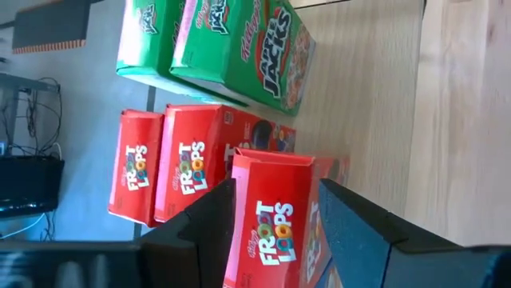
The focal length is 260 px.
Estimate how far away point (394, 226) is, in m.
0.066
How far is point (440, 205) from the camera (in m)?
0.306
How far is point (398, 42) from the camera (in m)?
0.205
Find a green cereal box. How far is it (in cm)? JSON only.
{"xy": [152, 21], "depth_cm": 16.0}
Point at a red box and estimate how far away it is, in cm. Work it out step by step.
Location: (139, 142)
Endpoints: (132, 220), (145, 112)
Size in pixels = √((145 - 132)² + (220 - 112)²) = 109 px
True size ≈ 6.8 cm
Depth = focal length × true size / size in pixels = 260 × 6.8 / 109 = 16.2 cm
